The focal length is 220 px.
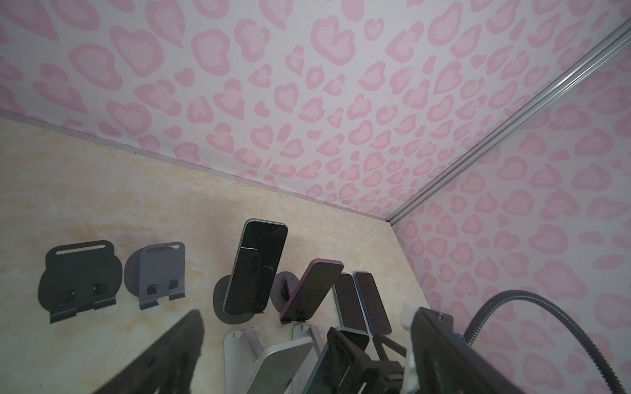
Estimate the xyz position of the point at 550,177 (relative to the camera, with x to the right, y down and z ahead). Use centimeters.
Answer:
(65.5, -5.0, 59.1)

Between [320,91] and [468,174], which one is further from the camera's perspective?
[468,174]

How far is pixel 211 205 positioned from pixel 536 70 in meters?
0.872

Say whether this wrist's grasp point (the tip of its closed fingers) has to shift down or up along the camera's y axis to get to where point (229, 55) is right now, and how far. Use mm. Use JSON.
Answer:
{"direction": "up", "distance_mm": 300}

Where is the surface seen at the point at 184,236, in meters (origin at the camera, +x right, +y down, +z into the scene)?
(-0.235, 0.071, 0.423)

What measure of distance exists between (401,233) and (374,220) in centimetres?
15.9

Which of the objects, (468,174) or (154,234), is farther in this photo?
(468,174)

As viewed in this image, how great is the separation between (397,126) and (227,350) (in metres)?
0.617

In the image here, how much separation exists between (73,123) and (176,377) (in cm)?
58.8

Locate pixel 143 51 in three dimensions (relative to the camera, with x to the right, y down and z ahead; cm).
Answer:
(-28.4, -23.7, 38.3)

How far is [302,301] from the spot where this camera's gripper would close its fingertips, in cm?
33.8

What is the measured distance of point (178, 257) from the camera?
34.4 centimetres

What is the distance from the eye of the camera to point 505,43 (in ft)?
1.654

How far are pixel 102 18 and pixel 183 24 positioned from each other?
0.383ft

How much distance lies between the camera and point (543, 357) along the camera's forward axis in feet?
1.792

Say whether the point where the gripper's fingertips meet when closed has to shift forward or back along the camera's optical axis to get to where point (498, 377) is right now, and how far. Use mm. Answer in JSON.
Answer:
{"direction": "back", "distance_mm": 34}

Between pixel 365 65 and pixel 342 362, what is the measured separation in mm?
515

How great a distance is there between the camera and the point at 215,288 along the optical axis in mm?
397

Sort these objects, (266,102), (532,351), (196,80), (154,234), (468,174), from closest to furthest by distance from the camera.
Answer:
(154,234), (196,80), (266,102), (532,351), (468,174)

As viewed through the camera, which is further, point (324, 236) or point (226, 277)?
point (324, 236)

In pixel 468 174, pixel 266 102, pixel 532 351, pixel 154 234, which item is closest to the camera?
pixel 154 234

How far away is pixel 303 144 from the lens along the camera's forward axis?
0.593m

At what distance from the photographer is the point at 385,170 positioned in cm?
73.0

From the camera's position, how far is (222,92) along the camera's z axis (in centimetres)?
45.7

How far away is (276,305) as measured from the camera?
0.441 meters

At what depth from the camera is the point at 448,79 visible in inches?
21.33

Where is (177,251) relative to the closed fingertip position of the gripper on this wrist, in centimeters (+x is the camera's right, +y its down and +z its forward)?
(-20.0, 2.9, 24.9)
